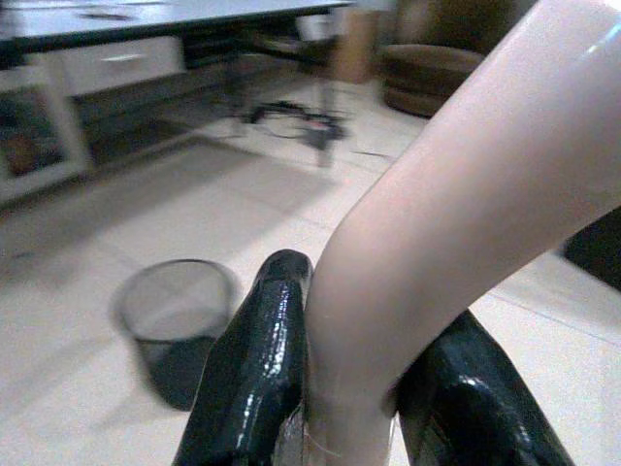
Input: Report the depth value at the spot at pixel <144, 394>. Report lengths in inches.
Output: It's roughly 32.6 inches from the lens.
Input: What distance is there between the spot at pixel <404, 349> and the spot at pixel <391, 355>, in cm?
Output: 0.2 centimetres
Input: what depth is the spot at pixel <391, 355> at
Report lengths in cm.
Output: That's 6.2 centimetres.
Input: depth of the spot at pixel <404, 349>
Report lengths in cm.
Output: It's roughly 6.2 centimetres from the lens.
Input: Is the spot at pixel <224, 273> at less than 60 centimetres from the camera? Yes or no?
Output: no
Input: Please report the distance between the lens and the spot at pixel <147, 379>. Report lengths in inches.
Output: Estimated at 33.6 inches.
